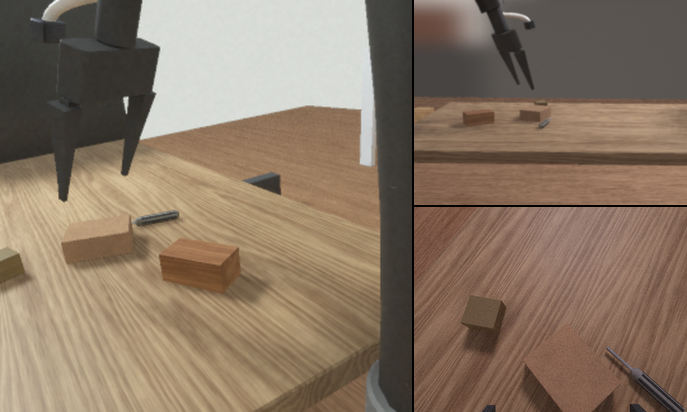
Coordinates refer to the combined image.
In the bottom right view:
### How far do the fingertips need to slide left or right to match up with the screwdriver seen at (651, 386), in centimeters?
11.1 centimeters right

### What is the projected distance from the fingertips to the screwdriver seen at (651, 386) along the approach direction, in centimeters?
8.4 centimeters

